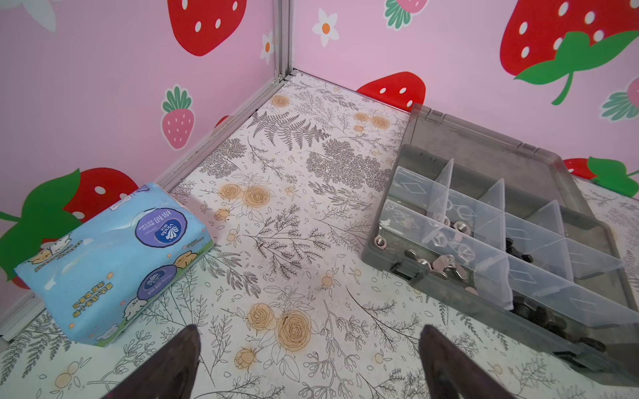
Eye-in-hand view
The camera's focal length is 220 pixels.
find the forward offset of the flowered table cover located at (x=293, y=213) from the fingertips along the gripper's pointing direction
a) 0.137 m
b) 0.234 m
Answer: b
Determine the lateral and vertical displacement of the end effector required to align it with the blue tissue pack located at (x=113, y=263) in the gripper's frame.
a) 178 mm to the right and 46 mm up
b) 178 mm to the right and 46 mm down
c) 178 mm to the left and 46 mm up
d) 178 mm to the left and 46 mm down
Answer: d
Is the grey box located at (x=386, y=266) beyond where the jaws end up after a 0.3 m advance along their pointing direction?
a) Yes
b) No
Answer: b
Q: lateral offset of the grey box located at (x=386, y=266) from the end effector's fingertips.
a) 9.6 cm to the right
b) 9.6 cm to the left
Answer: a
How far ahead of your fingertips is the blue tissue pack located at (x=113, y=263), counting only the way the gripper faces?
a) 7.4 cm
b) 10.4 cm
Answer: b
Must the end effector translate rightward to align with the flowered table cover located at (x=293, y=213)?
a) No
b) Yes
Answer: a
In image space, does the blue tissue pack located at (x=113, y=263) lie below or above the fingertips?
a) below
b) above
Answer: b
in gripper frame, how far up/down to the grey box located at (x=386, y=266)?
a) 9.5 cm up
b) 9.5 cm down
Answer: b
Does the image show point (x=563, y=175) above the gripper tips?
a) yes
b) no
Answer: a
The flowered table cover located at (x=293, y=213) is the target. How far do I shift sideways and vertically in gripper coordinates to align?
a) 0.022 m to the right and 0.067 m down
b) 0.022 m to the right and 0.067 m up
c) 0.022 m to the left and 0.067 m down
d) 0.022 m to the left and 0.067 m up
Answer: c
